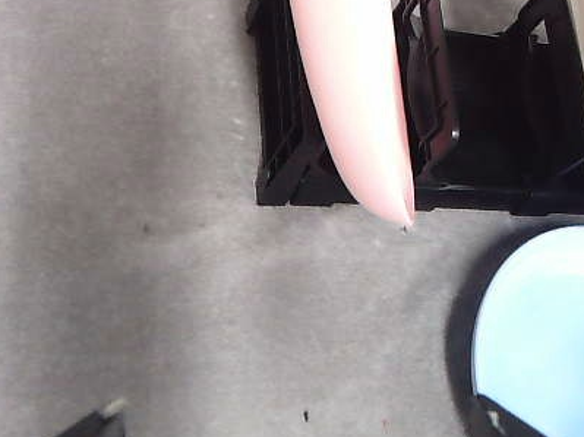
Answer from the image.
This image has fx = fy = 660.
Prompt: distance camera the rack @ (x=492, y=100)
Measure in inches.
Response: 16.4 in from the camera.

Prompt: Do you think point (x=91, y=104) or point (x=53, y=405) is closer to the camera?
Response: Closer: point (x=53, y=405)

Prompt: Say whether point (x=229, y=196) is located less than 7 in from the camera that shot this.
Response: No

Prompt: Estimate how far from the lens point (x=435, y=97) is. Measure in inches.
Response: 13.7 in.

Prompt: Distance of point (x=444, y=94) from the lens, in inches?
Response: Looks like 13.4 in.

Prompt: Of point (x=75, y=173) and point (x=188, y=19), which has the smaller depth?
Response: Looks like point (x=75, y=173).

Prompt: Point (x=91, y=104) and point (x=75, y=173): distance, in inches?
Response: ~1.6 in

